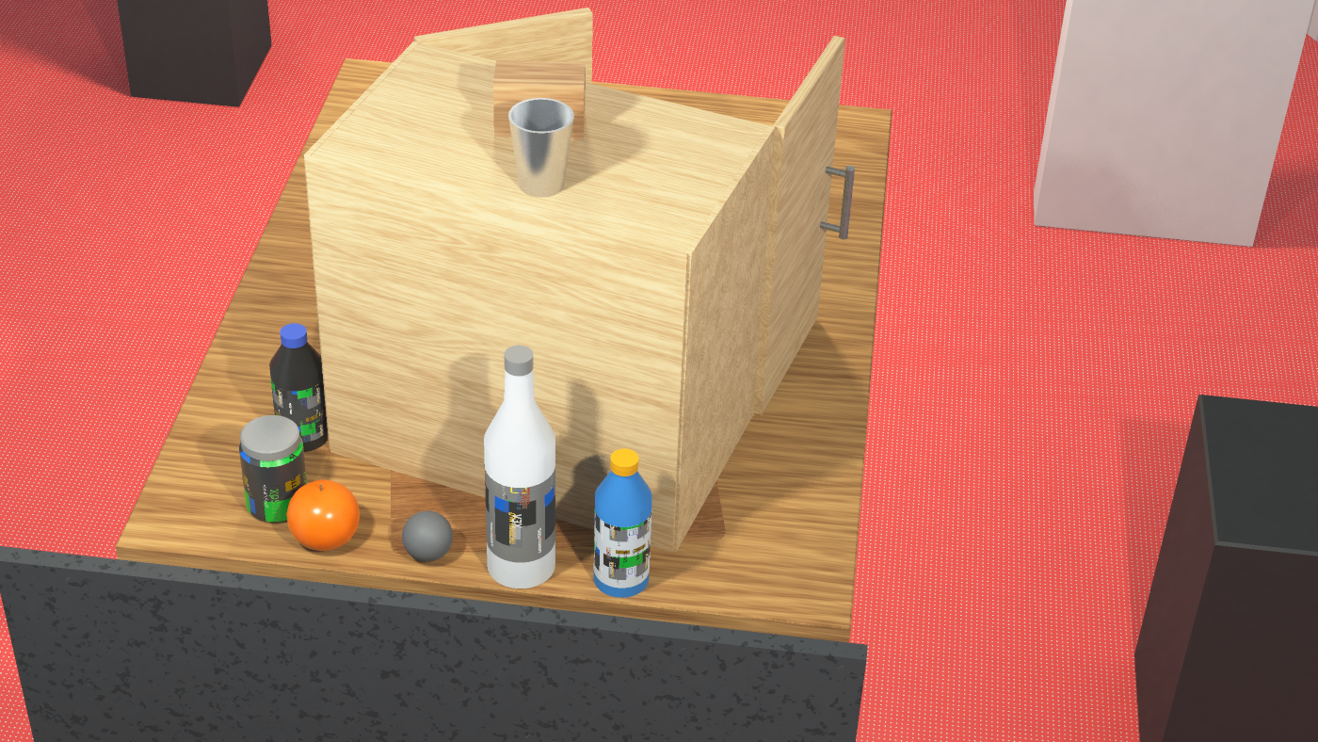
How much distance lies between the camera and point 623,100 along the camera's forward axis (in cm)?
238.5

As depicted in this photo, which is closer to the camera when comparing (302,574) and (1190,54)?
(302,574)

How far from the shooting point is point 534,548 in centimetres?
233.6

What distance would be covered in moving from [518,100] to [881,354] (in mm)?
1854

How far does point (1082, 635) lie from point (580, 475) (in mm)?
1363

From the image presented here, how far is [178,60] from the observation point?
4.58m

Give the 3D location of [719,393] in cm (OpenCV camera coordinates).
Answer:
(6.9, 2.5, 242.4)

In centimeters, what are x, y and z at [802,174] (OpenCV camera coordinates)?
(16.6, -22.7, 248.5)

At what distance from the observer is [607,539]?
231.5 centimetres

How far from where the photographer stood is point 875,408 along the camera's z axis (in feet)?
12.83

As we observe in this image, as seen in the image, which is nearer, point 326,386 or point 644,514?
point 644,514

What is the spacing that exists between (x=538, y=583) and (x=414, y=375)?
0.27m

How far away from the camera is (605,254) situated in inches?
86.62

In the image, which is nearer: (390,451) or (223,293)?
(390,451)

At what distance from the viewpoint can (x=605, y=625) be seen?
2.03 meters

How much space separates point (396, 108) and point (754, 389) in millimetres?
557

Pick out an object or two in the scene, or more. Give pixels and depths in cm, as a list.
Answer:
- cup [540, 144]: 218.1 cm
- jar [271, 466]: 238.2 cm

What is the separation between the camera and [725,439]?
250.8cm
